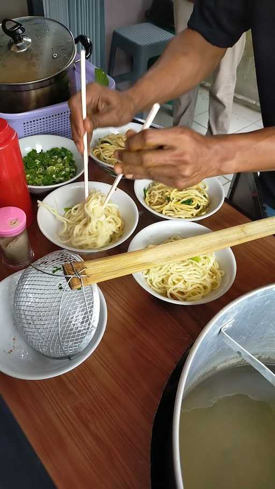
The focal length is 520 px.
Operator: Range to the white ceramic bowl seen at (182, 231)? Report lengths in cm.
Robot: ~91.1 centimetres.
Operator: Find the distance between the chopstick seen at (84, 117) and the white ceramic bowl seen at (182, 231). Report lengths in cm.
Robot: ~25.7 centimetres.
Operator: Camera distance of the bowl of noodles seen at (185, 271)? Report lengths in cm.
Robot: ~86.9 centimetres.
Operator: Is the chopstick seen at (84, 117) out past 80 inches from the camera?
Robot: No.
